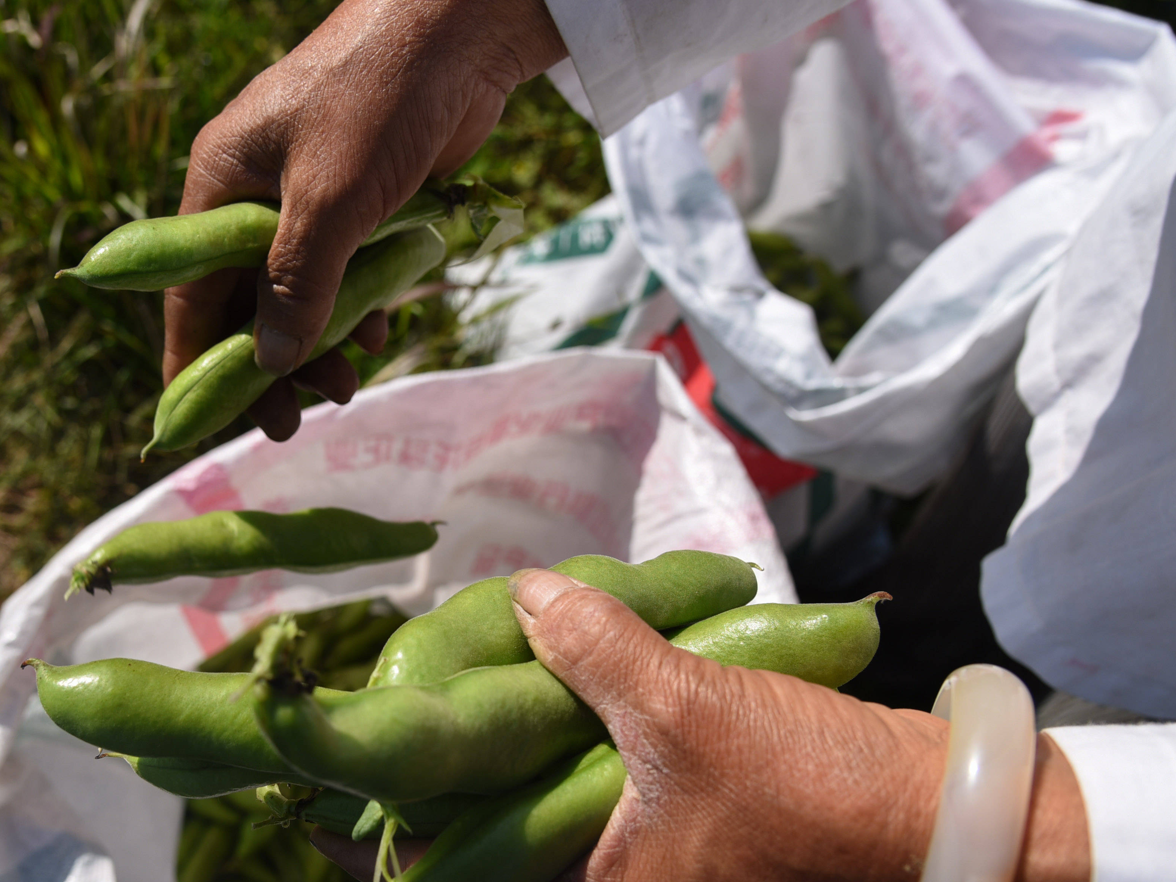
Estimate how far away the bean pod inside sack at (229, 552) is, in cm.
42.9
